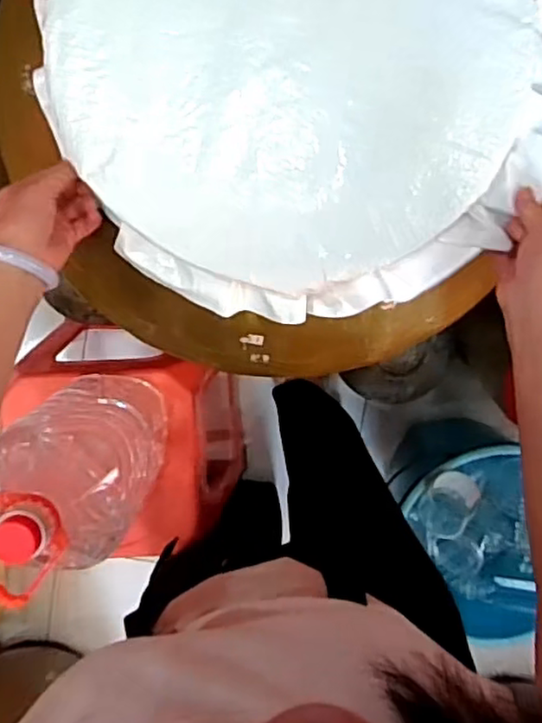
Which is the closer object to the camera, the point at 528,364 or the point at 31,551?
the point at 528,364

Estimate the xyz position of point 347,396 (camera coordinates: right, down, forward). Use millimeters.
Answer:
(155, 68, 1314)

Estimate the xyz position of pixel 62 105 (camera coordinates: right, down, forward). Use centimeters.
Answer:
(-16.2, -20.0, 49.2)

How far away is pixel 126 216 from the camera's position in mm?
508

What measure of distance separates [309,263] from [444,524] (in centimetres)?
72.7

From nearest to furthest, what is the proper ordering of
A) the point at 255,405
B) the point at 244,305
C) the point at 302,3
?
the point at 302,3
the point at 244,305
the point at 255,405

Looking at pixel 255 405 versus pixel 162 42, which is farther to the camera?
pixel 255 405

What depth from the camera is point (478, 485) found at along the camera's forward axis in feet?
3.469

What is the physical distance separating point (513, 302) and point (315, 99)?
0.731ft

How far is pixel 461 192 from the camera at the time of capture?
1.620 feet

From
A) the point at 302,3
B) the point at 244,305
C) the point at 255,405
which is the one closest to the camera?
the point at 302,3

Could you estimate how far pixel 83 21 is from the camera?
18.71 inches

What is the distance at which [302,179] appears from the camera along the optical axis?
0.492 m

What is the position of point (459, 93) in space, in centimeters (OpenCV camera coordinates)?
(14.5, -20.7, 48.1)

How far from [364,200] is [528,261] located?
0.141m

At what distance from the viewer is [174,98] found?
47.9cm

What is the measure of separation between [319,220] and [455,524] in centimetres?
74.5

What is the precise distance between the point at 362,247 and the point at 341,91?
0.121m

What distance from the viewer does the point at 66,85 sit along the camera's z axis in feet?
1.595

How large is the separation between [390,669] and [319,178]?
34.2 centimetres

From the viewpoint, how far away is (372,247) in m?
0.501

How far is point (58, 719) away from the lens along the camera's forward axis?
301 mm
